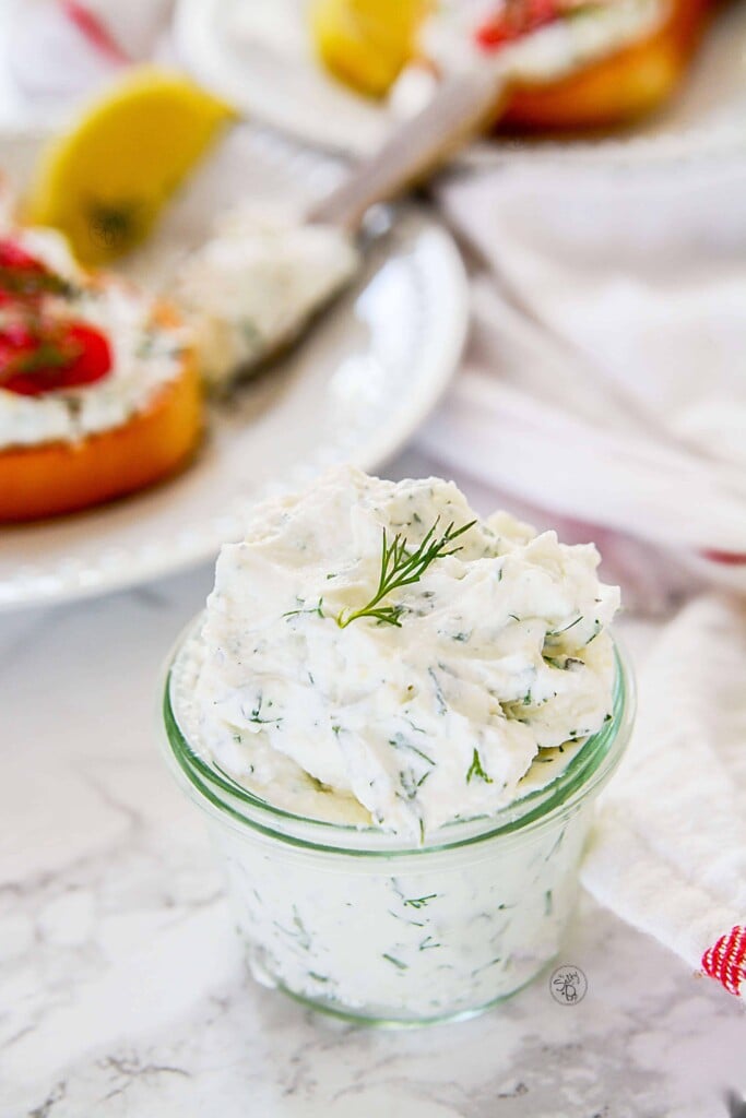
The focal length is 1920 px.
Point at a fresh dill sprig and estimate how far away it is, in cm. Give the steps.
Pixel: (404, 570)
Edge pixels: (345, 627), (472, 520)
Size in pixels = sqrt((472 - 345)^2 + (627 - 520)^2) = 166 px
True size: about 2.8 cm
Distance = focal length * true size / size in pixels = 1920 * 2.8 / 166 = 32.4 cm
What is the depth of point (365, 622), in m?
0.32
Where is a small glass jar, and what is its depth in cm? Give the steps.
Pixel: (393, 890)
Edge pixels: (226, 867), (575, 896)
Size in pixels = sqrt((575 - 226)^2 + (896 - 867)^2) = 350 px
True size: about 6.1 cm
Distance = focal length * true size / size in pixels = 1920 * 6.1 / 350 = 33.5 cm
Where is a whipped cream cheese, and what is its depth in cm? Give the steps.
Pixel: (410, 672)
Edge pixels: (201, 658), (611, 655)
Size in pixels = sqrt((611 - 201)^2 + (658 - 655)^2) = 410 px
True size: about 6.8 cm
Distance = focal length * true size / size in pixels = 1920 * 6.8 / 410 = 31.8 cm
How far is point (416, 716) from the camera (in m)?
0.31
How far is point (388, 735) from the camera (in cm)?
31.0
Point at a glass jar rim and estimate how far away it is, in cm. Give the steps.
Pixel: (377, 839)
Edge pixels: (182, 782), (605, 782)
Size in pixels = 605 - 182 = 423 px
True size: about 7.1 cm
Distance = focal length * true size / size in pixels = 1920 * 7.1 / 423 = 32.2 cm
